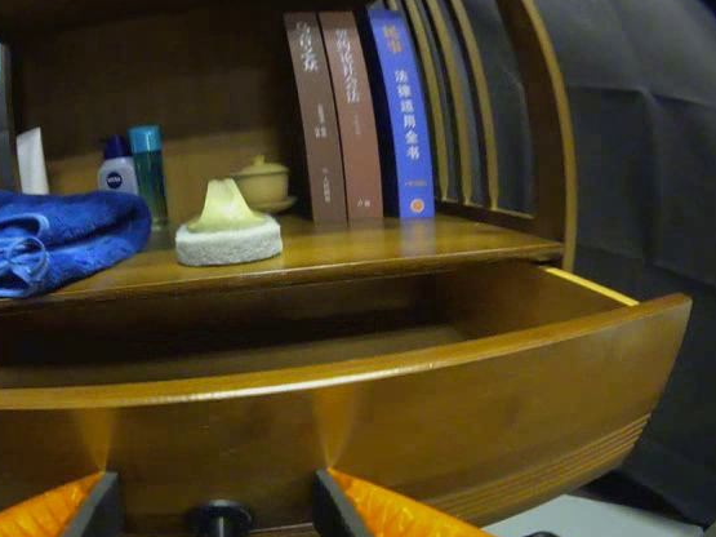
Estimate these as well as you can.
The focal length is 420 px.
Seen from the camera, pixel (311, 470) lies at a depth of 134 mm.
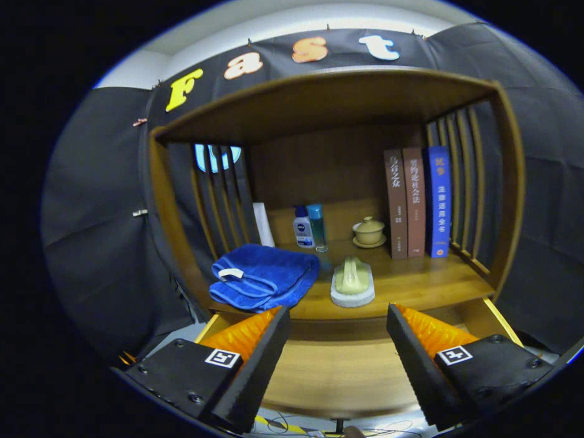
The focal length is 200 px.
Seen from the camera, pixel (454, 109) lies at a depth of 245 mm.
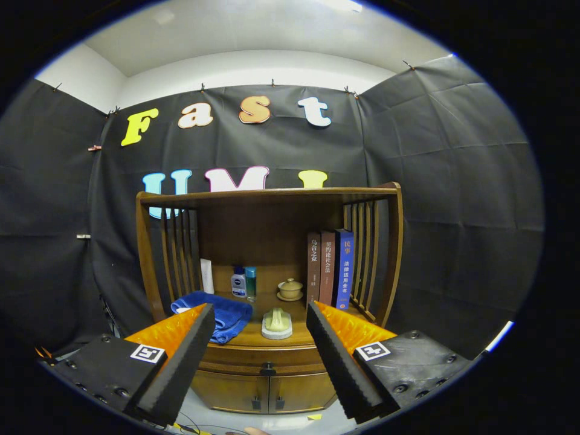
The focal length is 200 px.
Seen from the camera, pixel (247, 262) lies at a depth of 682 mm.
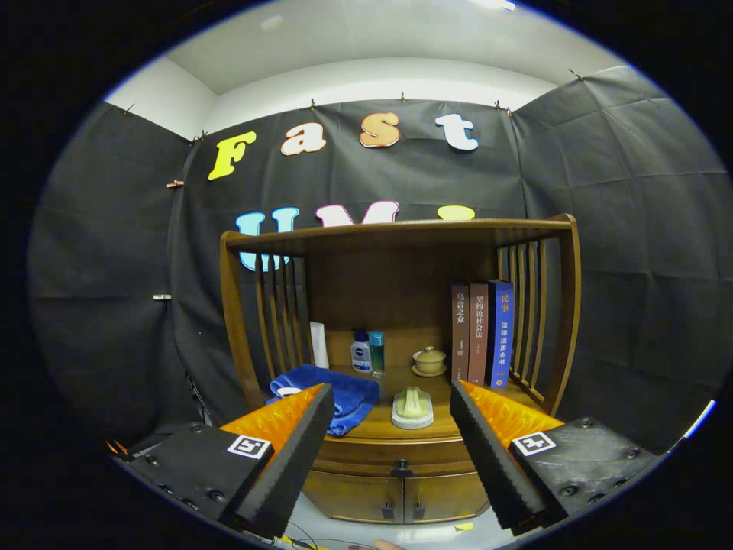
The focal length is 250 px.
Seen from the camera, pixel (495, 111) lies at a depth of 1042 mm.
